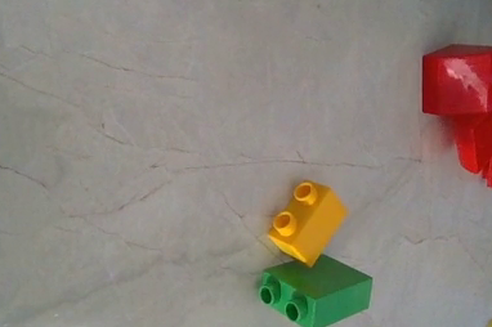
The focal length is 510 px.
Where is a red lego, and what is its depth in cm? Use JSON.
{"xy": [463, 76], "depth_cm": 26.0}
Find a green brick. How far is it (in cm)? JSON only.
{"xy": [322, 295], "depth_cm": 20.6}
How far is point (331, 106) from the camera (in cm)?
23.0
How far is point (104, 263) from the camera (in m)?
0.175
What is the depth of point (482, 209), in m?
0.353
